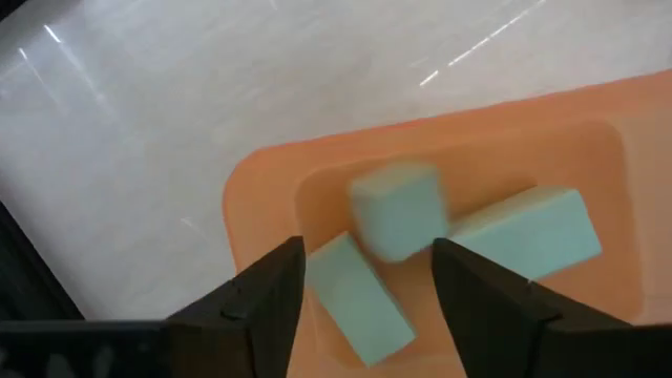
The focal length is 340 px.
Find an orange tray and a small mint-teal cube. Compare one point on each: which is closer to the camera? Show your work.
Orange tray: pixel (582, 138), depth: about 16.5 cm
Small mint-teal cube: pixel (400, 210), depth: about 14.0 cm
Depths: 14.0 < 16.5
Answer: small mint-teal cube
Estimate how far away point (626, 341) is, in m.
0.043
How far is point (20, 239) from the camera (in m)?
0.183
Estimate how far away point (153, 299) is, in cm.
18.9
